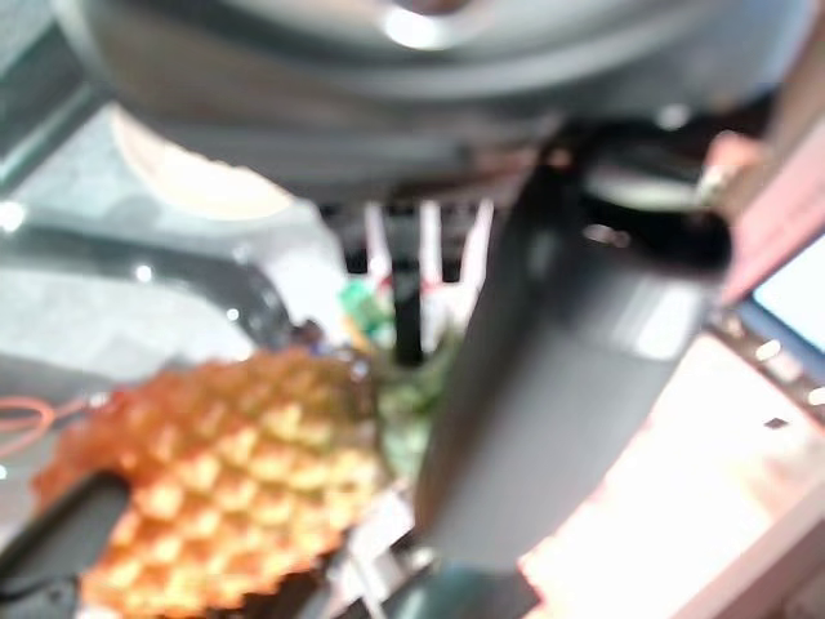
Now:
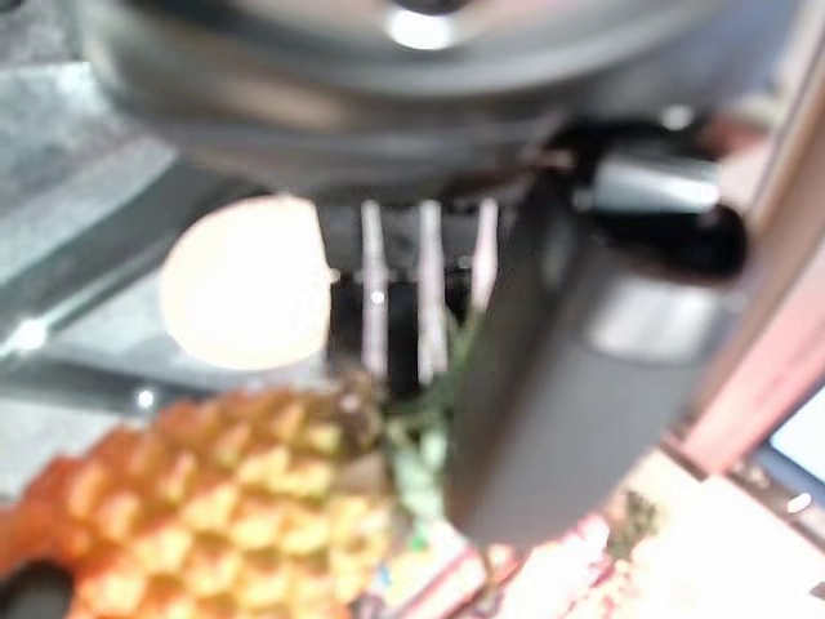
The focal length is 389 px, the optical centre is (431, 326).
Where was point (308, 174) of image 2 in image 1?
on the gripper
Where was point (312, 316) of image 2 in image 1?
hidden
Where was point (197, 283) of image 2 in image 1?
hidden
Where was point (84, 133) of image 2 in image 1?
out of view
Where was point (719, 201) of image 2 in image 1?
on the gripper
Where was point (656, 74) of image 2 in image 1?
on the gripper
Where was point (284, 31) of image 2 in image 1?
on the gripper
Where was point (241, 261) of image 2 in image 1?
hidden
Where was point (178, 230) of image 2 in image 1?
hidden
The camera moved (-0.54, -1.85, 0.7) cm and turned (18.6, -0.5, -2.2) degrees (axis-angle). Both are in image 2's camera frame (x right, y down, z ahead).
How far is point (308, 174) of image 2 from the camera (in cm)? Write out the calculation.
In image 1: it moves with the camera, so can't triangulate
Depth ≈ 6.5 cm
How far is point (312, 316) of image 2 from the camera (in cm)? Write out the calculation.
In image 1: hidden, so can't triangulate
Depth ≈ 45.4 cm
